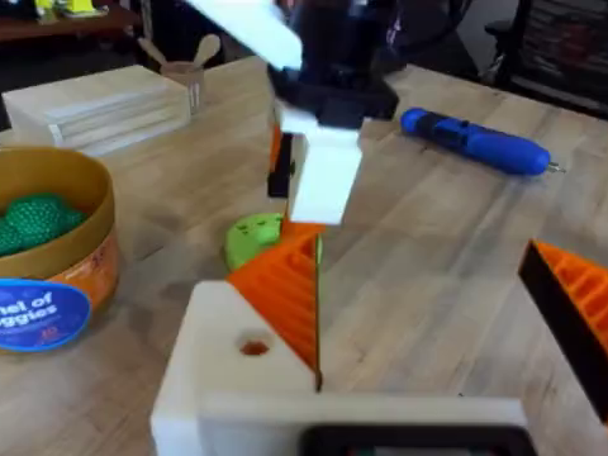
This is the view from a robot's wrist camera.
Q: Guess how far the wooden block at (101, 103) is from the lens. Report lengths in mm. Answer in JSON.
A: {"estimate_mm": 548}
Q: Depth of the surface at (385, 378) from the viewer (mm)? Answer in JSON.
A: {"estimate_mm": 335}
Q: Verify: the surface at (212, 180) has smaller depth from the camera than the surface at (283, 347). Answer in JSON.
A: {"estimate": false}
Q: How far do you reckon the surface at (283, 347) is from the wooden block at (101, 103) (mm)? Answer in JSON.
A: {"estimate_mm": 527}
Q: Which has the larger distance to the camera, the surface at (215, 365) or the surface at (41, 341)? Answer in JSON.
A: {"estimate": "surface at (41, 341)"}
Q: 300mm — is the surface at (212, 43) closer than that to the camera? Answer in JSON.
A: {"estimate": false}
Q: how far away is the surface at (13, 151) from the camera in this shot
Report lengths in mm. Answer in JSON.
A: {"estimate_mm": 354}
